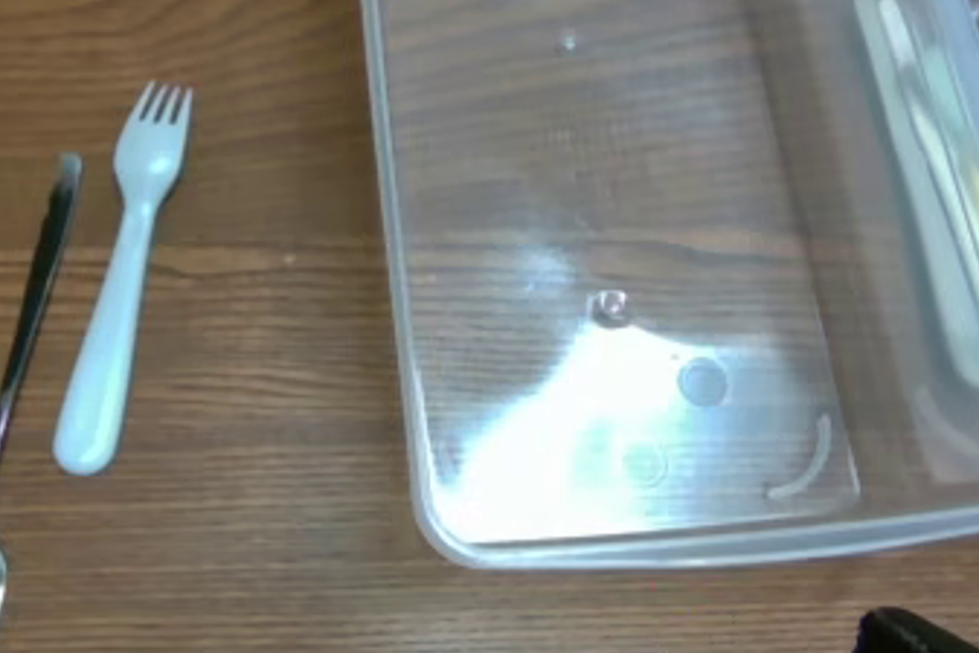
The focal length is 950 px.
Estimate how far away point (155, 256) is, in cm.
35.8
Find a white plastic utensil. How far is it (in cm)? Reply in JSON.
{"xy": [146, 161], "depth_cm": 36.2}
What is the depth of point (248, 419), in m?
0.339
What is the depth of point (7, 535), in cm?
32.1
